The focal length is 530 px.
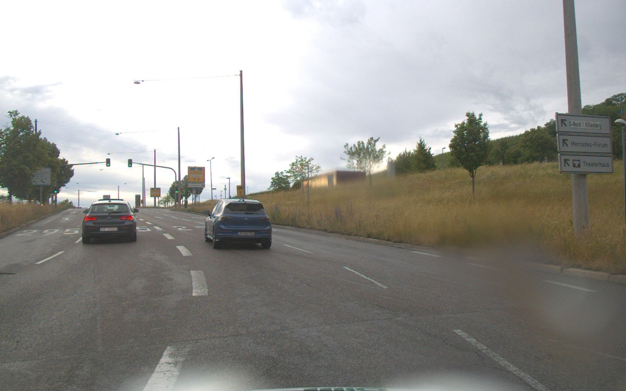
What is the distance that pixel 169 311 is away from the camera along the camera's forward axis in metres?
7.08

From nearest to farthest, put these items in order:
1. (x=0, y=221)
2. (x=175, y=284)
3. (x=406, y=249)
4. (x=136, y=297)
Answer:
(x=136, y=297), (x=175, y=284), (x=406, y=249), (x=0, y=221)

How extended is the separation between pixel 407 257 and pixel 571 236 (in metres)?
4.08

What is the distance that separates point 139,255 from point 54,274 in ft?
11.7

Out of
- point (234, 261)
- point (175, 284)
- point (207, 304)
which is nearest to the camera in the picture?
point (207, 304)

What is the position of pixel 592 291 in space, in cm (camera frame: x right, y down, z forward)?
(477, 164, 915)

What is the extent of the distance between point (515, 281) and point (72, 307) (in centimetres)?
778

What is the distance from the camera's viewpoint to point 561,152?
44.8 feet

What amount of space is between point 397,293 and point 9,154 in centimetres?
4516

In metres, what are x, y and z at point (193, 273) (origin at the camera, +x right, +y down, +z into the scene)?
(-2.51, 1.56, 10.58)

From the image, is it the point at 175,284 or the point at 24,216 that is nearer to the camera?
the point at 175,284

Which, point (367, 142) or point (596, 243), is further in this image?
point (367, 142)

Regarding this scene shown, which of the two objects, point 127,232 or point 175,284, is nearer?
point 175,284

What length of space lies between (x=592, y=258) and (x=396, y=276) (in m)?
4.94

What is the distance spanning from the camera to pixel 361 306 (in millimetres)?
7271

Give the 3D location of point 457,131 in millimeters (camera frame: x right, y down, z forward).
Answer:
(8799, -3656, 33171)

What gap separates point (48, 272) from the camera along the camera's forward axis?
11.5 m

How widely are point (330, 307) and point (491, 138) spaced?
94.1ft

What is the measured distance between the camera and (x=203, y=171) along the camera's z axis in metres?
62.6

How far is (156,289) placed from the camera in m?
8.94

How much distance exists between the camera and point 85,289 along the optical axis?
903cm

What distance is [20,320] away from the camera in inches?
272

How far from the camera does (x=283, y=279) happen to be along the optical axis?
32.0ft
